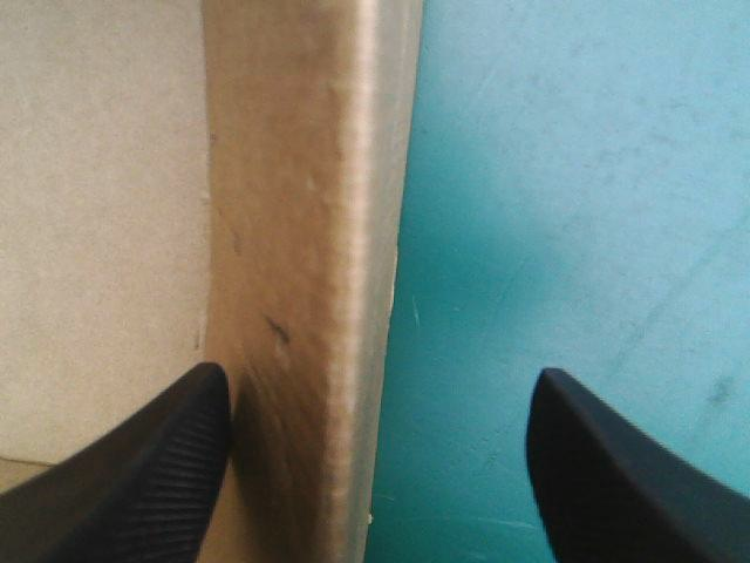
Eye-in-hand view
Q: Say whether the teal-green cover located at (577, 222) is left of the gripper.
A: no
